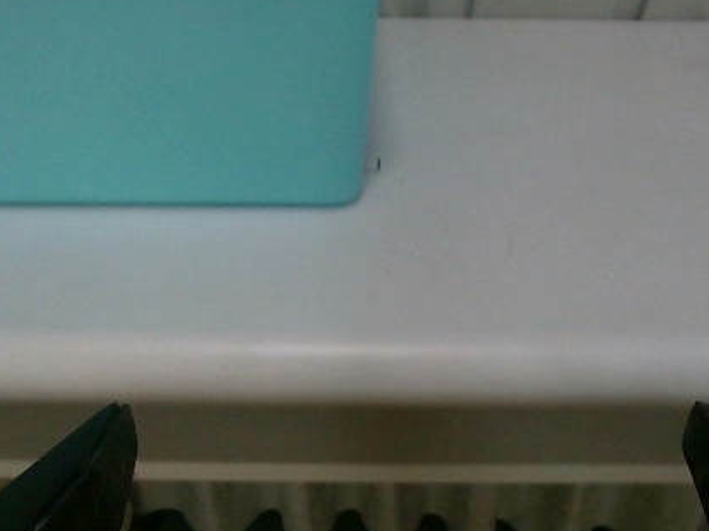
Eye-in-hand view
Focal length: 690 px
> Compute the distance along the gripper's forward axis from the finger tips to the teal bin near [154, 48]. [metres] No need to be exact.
0.20m.
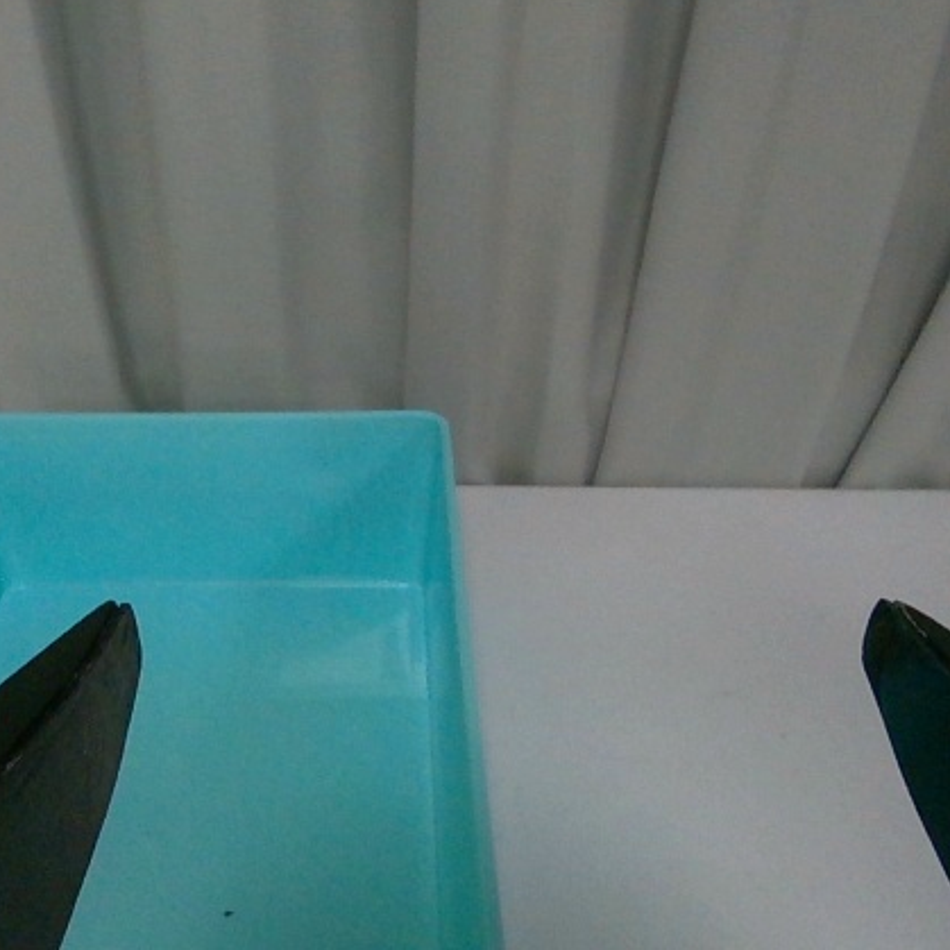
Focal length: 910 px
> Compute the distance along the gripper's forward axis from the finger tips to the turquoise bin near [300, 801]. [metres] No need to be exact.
0.16m.
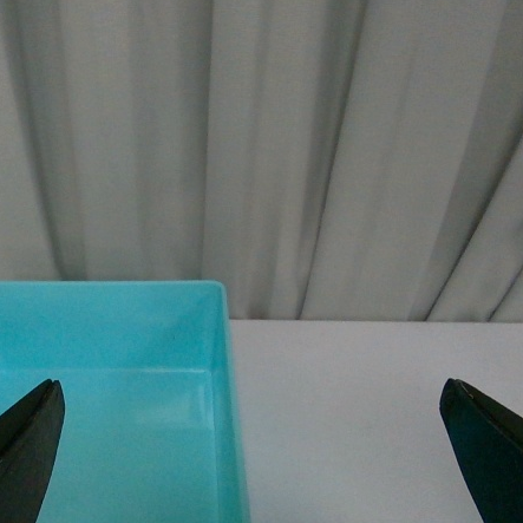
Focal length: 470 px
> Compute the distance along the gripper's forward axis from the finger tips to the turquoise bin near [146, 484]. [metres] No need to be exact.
0.16m.
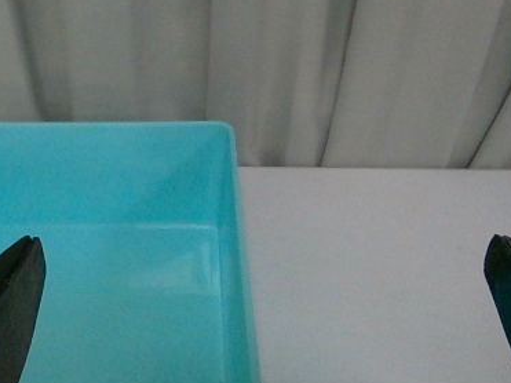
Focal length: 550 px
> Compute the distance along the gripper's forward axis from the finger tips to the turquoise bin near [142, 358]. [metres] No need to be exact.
0.16m.
